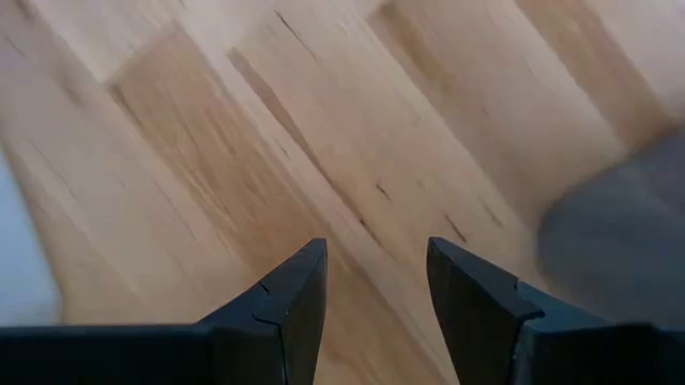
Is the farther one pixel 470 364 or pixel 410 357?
pixel 410 357

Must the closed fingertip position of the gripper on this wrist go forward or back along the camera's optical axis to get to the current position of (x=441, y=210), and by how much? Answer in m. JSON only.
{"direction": "forward", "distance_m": 0.018}

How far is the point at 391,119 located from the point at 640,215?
0.313ft

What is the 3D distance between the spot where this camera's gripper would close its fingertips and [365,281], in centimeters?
2.7

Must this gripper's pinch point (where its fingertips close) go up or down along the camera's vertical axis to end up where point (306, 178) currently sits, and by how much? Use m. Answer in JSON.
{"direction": "up", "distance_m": 0.024}

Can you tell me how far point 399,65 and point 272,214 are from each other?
2.80 inches

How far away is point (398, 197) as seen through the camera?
0.127 m

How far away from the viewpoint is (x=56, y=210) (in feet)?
0.443

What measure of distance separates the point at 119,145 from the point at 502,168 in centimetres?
14.3

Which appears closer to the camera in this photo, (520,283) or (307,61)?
(520,283)

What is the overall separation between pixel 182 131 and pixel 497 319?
0.395ft

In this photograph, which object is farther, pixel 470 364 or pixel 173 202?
pixel 173 202

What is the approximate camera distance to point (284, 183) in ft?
0.424

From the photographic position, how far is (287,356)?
6.2 cm

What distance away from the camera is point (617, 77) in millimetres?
119

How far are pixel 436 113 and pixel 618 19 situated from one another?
0.068 meters

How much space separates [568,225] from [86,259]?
0.184m

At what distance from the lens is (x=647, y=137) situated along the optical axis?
0.395 feet

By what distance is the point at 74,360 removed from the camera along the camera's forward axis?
3.5 centimetres

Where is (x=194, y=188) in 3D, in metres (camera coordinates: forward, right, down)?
(0.131, -0.059, -0.001)

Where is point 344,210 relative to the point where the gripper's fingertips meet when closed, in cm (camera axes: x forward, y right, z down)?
(2.0, -1.2, -1.2)

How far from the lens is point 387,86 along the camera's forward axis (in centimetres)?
12.4

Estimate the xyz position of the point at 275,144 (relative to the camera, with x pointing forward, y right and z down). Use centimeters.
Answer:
(12.8, -2.7, -1.8)

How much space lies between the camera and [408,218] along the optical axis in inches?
5.03

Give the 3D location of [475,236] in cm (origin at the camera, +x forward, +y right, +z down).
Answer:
(12.7, 4.6, 1.6)
